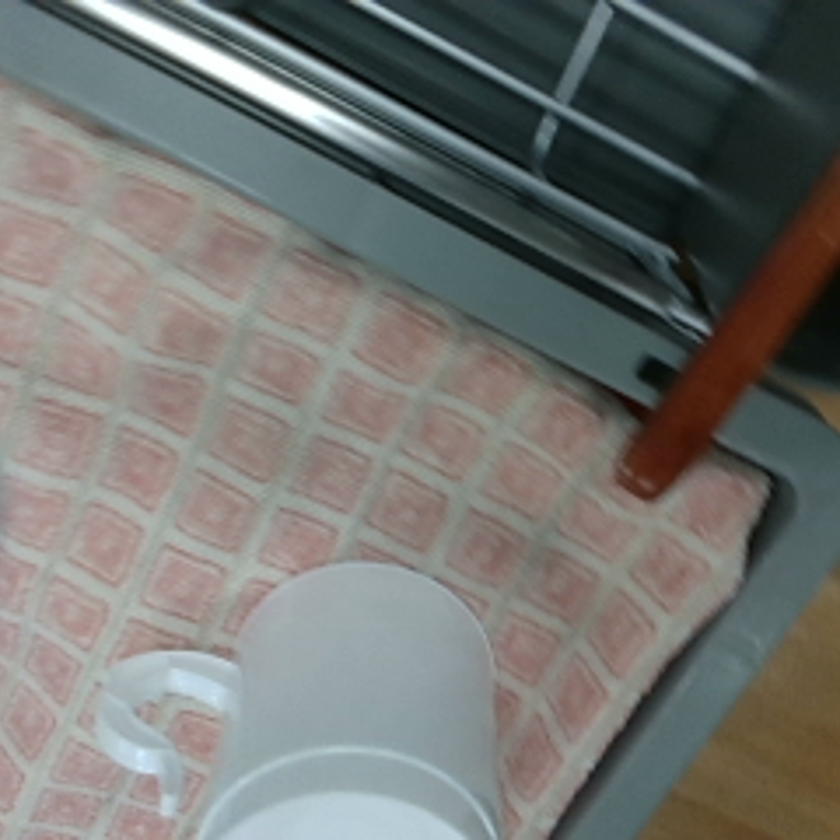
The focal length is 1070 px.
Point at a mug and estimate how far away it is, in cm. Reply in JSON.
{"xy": [351, 701], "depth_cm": 23.3}
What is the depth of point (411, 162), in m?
0.220
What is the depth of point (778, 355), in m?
0.207
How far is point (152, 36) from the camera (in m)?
0.209
